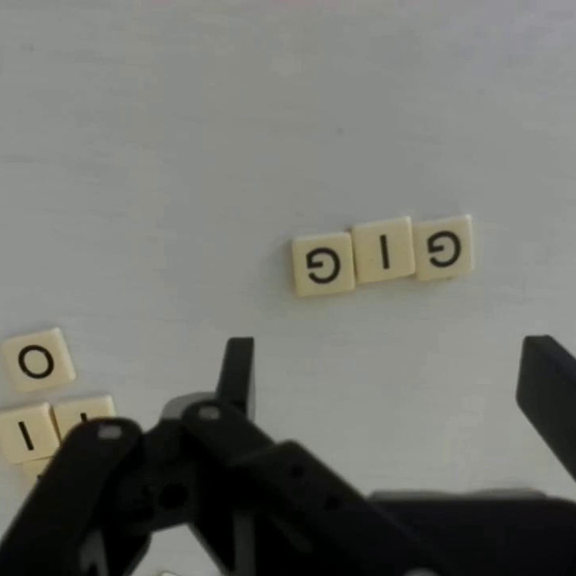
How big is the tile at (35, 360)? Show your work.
Real size ~ 1.9 cm
Opposite edges: (7, 368), (68, 353)
Size in pixels = sqrt((68 - 7)**2 + (368 - 353)**2) = 63 px
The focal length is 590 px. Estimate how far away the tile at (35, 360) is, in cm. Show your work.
Distance from the camera = focal length * real size / size in pixels = 590 * 1.9 / 63 = 17.8 cm
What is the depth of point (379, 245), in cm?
18.4
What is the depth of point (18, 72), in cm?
16.1
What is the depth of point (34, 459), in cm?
19.5
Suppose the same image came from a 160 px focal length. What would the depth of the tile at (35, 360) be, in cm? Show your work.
Distance from the camera = focal length * real size / size in pixels = 160 * 1.9 / 63 = 4.8 cm
